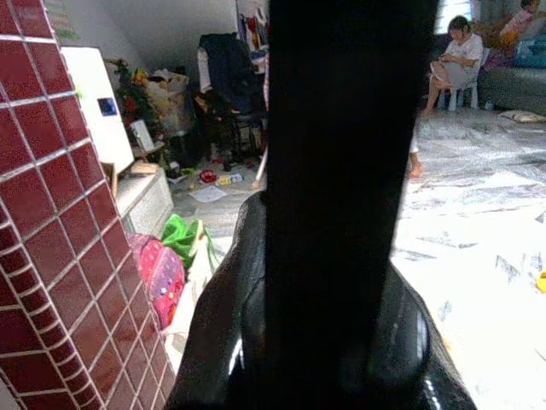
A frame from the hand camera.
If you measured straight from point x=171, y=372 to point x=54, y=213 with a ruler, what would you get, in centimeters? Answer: 35.6 cm
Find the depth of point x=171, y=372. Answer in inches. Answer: 22.1 in
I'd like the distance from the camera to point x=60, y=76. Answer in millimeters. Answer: 360 mm
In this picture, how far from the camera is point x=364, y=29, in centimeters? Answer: 4.9 cm
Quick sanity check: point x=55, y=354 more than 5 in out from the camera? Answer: yep
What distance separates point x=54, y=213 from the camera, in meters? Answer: 0.326 m
